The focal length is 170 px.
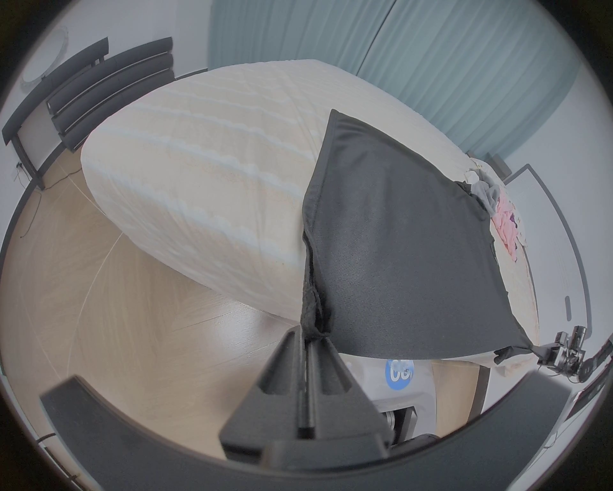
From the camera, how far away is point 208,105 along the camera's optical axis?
0.721 feet

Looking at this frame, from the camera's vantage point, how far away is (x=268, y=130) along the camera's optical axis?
223 millimetres

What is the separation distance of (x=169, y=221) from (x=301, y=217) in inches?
6.53

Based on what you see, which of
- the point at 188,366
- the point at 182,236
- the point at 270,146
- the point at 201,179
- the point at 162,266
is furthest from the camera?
the point at 162,266

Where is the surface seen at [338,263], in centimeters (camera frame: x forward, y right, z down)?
(16.5, 3.3, 1.8)

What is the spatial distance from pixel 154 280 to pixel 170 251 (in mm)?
347

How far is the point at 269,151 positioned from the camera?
0.20 m

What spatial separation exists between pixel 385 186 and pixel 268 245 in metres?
0.20

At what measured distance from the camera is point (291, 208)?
0.585ft

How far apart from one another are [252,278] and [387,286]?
0.17 m

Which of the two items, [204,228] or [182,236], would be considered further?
[182,236]

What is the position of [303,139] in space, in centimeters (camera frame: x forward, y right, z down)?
(23.7, -0.5, -16.8)

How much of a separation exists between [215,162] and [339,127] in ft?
0.79

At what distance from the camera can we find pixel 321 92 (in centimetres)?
38.7

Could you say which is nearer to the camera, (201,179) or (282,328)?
(201,179)

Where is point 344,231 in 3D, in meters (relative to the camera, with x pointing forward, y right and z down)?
(0.181, 0.043, -0.015)

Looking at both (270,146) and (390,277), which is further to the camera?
(270,146)

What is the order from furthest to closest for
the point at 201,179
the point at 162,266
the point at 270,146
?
the point at 162,266
the point at 270,146
the point at 201,179

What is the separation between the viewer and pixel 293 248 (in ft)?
0.55

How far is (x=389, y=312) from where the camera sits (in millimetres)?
162

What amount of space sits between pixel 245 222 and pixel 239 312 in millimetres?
431

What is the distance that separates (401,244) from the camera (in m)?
0.20

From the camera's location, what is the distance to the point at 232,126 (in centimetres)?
20.6
